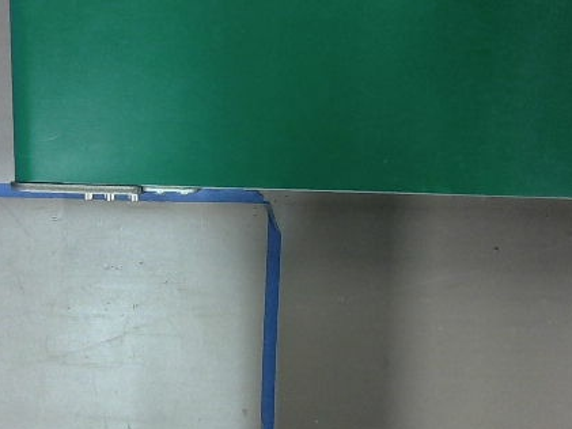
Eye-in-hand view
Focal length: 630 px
Give me the range from the camera to pixel (415, 18).
A: 22 cm B: 38 cm C: 111 cm D: 65 cm
B

how far is it pixel (415, 18) to pixel (512, 383)
A: 18 cm B: 28 cm
B

Assess if pixel (114, 304) is at a larger distance from the camera than pixel (169, 18).
A: Yes B: No
A

